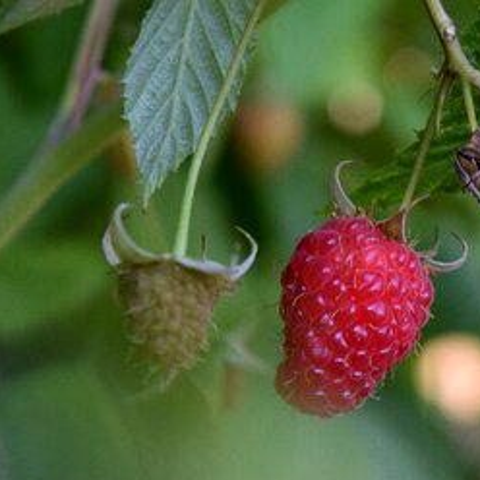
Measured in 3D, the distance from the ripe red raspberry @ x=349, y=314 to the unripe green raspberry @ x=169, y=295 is 22 mm.
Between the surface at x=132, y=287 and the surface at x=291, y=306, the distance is 19 mm.
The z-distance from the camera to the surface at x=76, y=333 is 381 mm.
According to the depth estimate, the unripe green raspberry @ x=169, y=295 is 259 mm from the camera.
